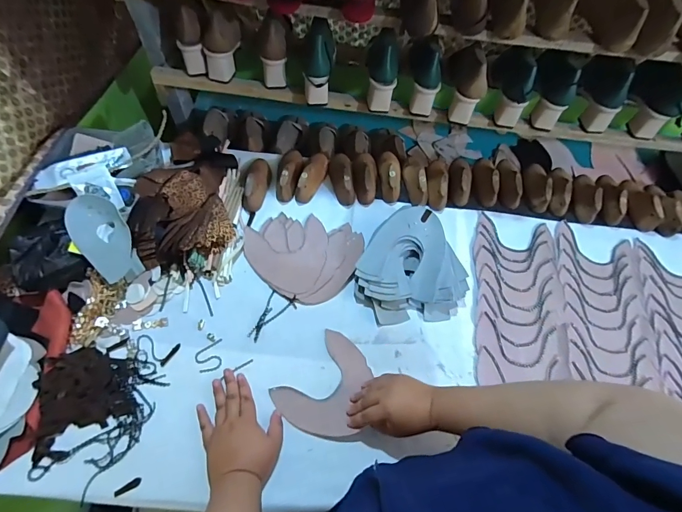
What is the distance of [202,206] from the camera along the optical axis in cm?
70.9

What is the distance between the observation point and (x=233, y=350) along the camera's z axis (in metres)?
0.651

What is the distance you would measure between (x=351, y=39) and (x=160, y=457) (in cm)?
106.4

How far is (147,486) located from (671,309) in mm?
987

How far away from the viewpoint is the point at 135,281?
680mm

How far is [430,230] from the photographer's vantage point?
2.350 ft

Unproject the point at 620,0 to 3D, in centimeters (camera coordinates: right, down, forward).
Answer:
(46.7, -42.6, 62.4)

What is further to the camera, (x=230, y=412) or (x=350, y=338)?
(x=350, y=338)

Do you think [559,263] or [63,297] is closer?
[63,297]

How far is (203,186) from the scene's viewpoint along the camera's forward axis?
73.5 centimetres

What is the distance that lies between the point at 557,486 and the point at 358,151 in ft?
2.567

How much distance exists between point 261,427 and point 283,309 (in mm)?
202

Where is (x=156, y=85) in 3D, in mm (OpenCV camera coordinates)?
(-409, -378, 829)

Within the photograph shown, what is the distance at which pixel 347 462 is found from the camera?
0.555 metres

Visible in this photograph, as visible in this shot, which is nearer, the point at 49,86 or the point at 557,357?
the point at 557,357

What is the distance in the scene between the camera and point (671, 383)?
671mm

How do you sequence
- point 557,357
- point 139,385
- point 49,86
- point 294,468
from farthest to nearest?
point 49,86, point 557,357, point 139,385, point 294,468

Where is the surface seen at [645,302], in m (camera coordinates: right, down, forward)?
(0.609, 0.094, 0.748)

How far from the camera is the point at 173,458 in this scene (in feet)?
1.844

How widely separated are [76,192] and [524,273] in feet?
2.939

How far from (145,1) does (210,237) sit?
50.7 cm

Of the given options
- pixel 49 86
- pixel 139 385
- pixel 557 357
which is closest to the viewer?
pixel 139 385

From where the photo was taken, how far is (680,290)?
0.766 meters
